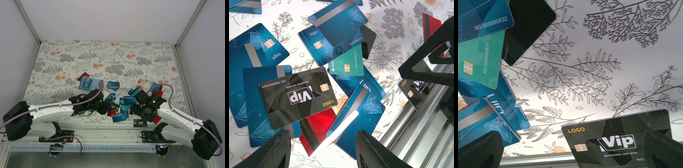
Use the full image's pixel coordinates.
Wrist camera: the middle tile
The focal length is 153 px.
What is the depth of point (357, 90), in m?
0.210
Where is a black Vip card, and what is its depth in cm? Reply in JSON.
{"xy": [298, 96], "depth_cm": 18.1}
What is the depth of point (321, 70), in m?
0.200
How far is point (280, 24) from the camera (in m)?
0.194
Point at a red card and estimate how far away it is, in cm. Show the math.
Location: (319, 126)
Opposite edges: (301, 142), (332, 108)
Apparent size = √((332 − 301)² + (142 − 108)²) = 46 px
True size ≈ 5.4 cm
Distance from the camera = focal length × true size ÷ apparent size = 153 × 5.4 ÷ 46 = 18.0 cm
